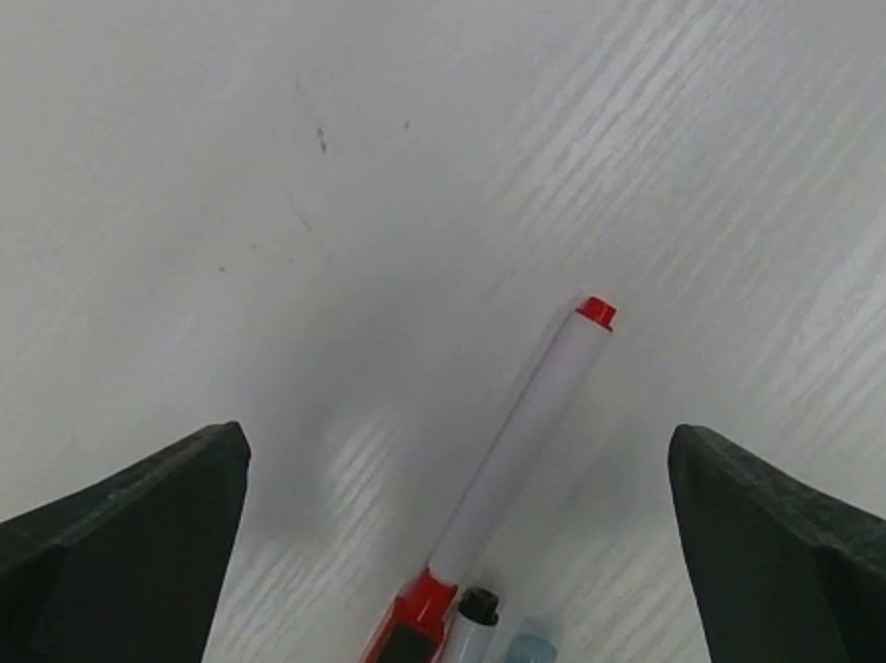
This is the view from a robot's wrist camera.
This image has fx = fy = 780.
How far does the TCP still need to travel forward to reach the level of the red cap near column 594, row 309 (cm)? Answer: It's 4cm.
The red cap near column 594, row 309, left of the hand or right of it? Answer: Confirmed: right.
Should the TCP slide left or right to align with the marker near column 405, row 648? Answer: Left, no doubt.
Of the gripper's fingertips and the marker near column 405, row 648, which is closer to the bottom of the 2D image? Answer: The marker near column 405, row 648 is closer to the bottom edge than the gripper's fingertips.
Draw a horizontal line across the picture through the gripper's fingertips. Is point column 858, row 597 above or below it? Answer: Point column 858, row 597 appears below the gripper's fingertips in the picture.
